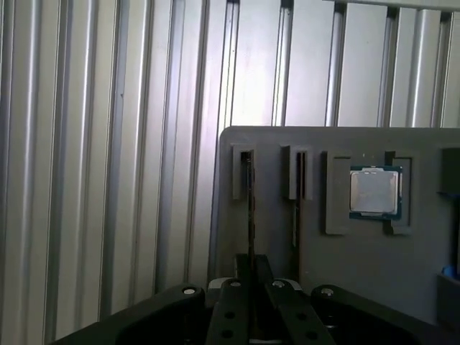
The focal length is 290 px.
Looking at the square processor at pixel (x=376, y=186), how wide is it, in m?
0.034
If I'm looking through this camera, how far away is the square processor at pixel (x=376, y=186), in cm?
19.3
